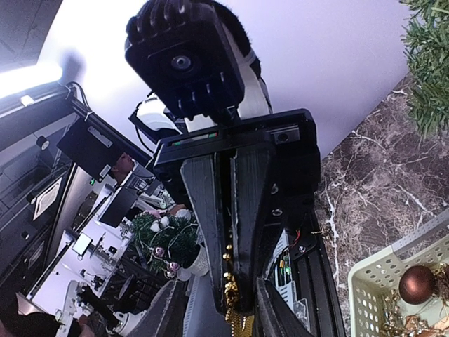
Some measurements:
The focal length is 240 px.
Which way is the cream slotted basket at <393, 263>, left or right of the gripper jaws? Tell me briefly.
Right, that's it.
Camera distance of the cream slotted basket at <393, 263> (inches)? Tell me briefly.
Its depth is about 8.6 inches.
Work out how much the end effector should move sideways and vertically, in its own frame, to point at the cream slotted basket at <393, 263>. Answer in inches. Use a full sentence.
Move the gripper 8.2 inches to the right and 4.3 inches down.
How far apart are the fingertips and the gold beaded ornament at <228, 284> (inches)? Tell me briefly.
Around 0.2 inches to the gold beaded ornament at <228, 284>.
